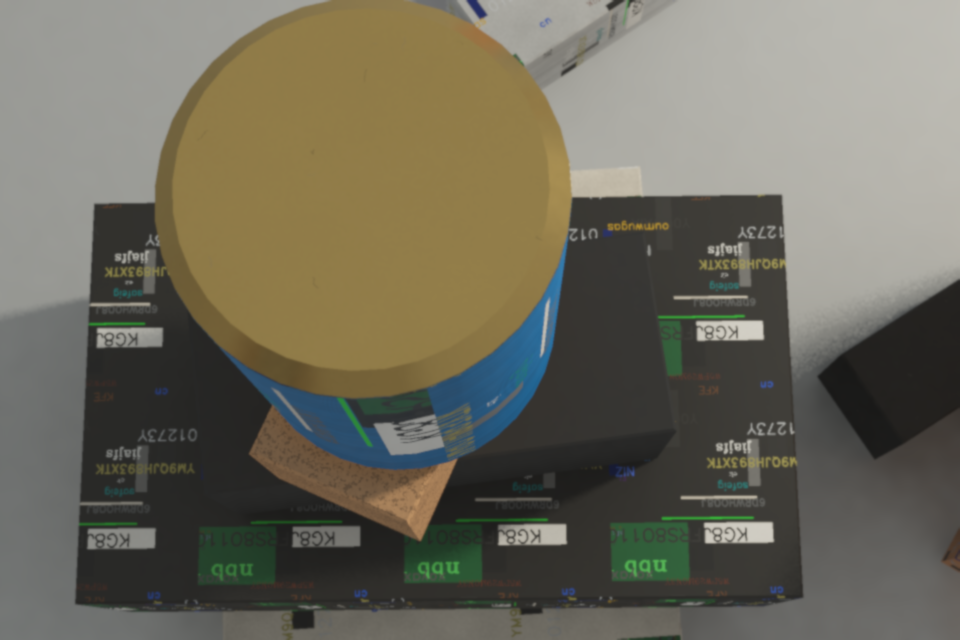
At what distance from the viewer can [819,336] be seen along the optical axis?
1.950ft

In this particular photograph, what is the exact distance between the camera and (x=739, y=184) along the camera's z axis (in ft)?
1.995

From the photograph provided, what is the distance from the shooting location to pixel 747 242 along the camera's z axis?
49.5cm

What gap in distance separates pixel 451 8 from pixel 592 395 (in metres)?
0.227

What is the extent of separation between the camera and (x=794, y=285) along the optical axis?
23.58 inches

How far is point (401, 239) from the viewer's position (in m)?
0.267

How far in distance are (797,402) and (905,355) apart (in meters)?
0.055

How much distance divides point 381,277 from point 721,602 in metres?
0.276

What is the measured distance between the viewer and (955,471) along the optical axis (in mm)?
582

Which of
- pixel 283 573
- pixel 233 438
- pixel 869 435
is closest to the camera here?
pixel 233 438

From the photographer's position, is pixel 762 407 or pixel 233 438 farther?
pixel 762 407

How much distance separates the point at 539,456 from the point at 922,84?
0.899ft

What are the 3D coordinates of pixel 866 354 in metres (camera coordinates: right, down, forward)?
(0.137, 0.012, 0.547)

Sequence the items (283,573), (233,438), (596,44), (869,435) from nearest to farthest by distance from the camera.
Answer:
1. (233,438)
2. (283,573)
3. (869,435)
4. (596,44)

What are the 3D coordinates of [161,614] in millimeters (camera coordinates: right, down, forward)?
(-119, 110, 576)

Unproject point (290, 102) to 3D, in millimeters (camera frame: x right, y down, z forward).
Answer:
(-33, -38, 273)

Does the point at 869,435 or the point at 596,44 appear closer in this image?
the point at 869,435

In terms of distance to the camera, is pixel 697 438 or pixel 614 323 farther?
pixel 697 438

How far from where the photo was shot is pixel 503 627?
547 mm

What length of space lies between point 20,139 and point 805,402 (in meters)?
0.326

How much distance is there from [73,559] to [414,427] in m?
0.318

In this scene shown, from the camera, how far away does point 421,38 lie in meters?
0.275

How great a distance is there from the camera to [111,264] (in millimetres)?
497
